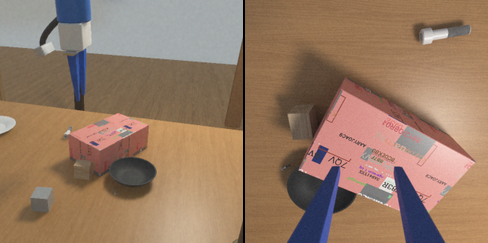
Operator: What is the distance between the camera and the box located at (381, 146) (cm)? Round it.
Robot: 22 cm
Operator: Report the depth value at the block located at (303, 122). Give it in cm. Round it.
Robot: 25 cm
Operator: What is the depth value of the bolt located at (442, 33) (cm)? Round it.
Robot: 24 cm
Operator: Which of the surface at (431, 29) and the surface at (260, 233) is at the front, depth-wise?
Robot: the surface at (431, 29)
Operator: Which is nearer to the camera, would you say: the surface at (374, 218) or the surface at (424, 182)?
Robot: the surface at (424, 182)
Operator: What is the depth value of the surface at (340, 162) (cm)? Round it.
Robot: 23 cm
Operator: In this image, which is closer: the surface at (261, 69) or the surface at (292, 169)?
Robot: the surface at (261, 69)
